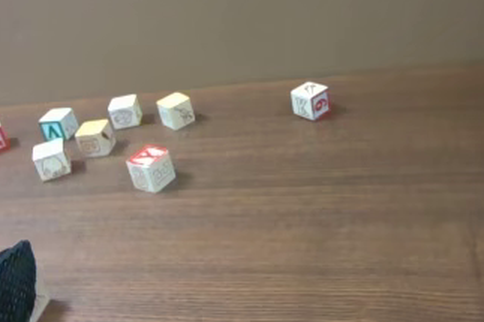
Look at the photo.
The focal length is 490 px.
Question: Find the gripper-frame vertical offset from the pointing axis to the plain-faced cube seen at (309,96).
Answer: 147 millimeters down

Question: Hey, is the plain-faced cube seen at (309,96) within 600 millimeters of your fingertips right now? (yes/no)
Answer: Yes

